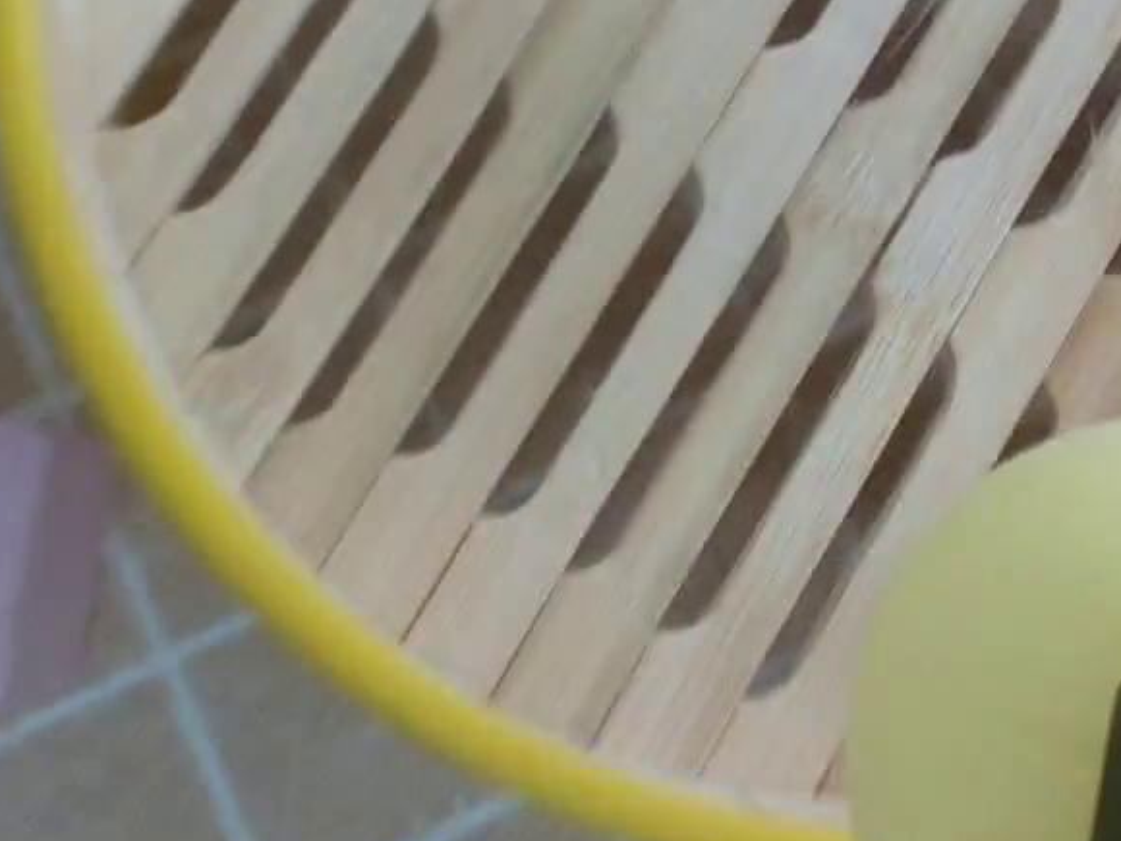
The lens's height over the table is 25.3 cm.
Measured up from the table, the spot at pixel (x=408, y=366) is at 3.2 cm.
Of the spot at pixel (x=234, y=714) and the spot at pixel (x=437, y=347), the spot at pixel (x=234, y=714) is lower.
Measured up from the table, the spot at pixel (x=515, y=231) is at 2.9 cm.
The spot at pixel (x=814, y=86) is 2.7 cm above the table.
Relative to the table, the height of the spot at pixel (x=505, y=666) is 2.8 cm.
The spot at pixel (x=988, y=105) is 2.6 cm above the table.
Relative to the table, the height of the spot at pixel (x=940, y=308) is 2.7 cm.
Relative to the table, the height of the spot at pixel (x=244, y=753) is 0.0 cm.
